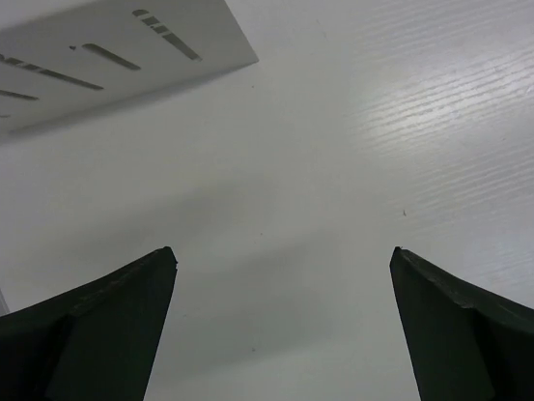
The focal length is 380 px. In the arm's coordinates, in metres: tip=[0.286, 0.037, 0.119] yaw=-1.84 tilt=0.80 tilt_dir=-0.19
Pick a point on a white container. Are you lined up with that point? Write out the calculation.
White container: at (111, 56)
Where the gripper would land if lowered vertically: (302, 225)
Gap right in the image ≈ -0.084 m
Gap up in the image ≈ 0.091 m
Image right, in the arm's axes = (cos(yaw), sin(yaw)) = (cos(-1.84), sin(-1.84)) = (-0.266, -0.964)
Image up, in the arm's axes = (-sin(yaw), cos(yaw)) = (0.964, -0.266)
Move = gap right × image right + gap up × image up = -0.084 × (-0.266, -0.964) + 0.091 × (0.964, -0.266) = (0.110, 0.057) m
Target = tip + move = (0.286, 0.037) + (0.110, 0.057) = (0.396, 0.094) m
Distance to move = √(0.110² + 0.057²) = 0.124 m
Lined up (within 0.02 m)? 0.124 ≥ 0.02, so no
